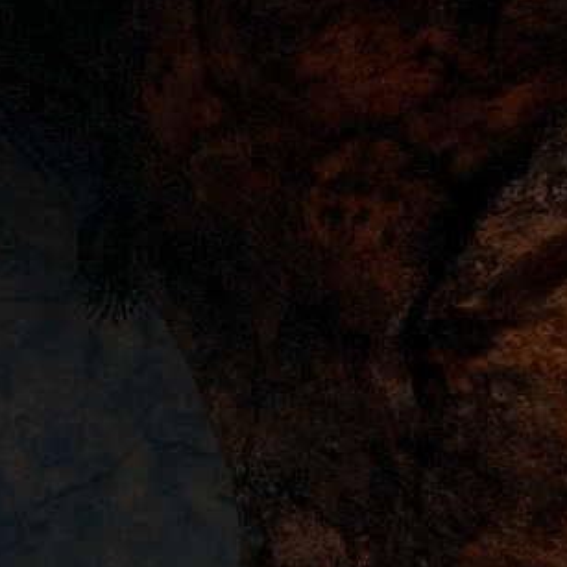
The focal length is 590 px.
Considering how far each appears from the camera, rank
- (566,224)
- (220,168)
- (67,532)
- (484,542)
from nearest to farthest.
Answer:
(566,224), (484,542), (220,168), (67,532)

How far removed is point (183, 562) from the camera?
8.21m

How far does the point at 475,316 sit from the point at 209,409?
268 centimetres

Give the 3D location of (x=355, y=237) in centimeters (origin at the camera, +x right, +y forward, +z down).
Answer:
(20, 176, -13)

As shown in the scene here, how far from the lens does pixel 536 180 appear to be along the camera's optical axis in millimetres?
1395

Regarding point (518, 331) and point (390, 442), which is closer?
point (518, 331)

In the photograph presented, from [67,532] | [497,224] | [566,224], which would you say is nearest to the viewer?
[566,224]

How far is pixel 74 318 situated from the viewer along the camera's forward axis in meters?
7.88

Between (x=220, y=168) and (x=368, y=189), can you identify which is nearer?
(x=368, y=189)

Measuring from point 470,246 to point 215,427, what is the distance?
8.65ft

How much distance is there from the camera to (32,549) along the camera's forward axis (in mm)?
7417

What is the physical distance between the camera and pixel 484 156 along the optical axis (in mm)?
1550

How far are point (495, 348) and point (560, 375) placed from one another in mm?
144

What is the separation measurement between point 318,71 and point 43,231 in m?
5.87

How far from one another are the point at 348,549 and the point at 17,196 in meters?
5.07

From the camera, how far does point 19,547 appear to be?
7439 millimetres

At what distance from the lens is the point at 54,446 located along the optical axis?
8177mm

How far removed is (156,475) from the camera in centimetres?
845

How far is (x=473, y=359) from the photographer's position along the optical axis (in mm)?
1348

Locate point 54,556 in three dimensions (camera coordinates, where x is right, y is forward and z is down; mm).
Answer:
(-2985, 7339, 3545)

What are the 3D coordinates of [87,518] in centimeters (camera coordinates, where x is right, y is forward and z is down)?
(-270, 780, 321)

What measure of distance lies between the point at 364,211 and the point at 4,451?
311 inches
